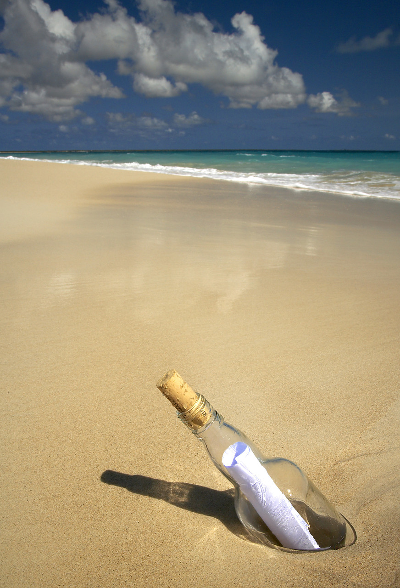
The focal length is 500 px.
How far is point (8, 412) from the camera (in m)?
0.650
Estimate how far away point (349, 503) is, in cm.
51.5
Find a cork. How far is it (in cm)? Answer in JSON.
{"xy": [177, 391], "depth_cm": 39.6}
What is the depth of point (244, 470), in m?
0.417
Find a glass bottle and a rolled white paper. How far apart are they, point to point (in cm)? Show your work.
Glass bottle: at (276, 468), depth ≈ 45.2 cm
Rolled white paper: at (268, 498), depth ≈ 42.2 cm
Difference in the image plane ≈ 1.8 cm
Depth difference = 45.2 − 42.2 = 3.0 cm
Straight-line distance = √(difference in the image plane² + depth difference²) = √(1.8² + 3.0²) = 3.5 cm
